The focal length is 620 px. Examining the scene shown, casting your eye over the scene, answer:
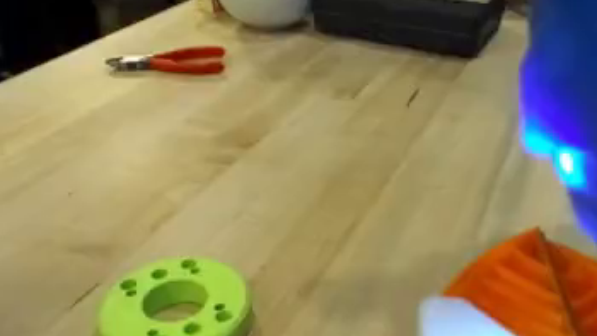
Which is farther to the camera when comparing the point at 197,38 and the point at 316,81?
the point at 197,38

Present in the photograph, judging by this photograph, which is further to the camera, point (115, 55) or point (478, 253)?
point (115, 55)

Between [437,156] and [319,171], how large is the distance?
11.3 centimetres

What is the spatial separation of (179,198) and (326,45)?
385 millimetres

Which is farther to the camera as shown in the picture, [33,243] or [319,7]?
[319,7]

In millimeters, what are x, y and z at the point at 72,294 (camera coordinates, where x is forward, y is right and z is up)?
(428, -146, -84)

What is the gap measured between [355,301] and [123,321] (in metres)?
0.14

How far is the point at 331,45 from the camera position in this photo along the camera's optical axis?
2.732ft

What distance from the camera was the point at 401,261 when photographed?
0.44m

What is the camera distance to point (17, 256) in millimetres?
467

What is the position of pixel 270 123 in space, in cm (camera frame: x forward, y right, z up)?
(63.8, -2.6, 4.4)

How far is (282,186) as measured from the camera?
1.751 feet

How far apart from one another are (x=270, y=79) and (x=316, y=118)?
11.6 cm

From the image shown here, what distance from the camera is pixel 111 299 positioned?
0.39m

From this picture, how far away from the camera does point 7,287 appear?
43.7cm

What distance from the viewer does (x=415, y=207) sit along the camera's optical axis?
50.0cm

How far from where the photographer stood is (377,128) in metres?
0.62

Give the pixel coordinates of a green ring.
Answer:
[174, 314]
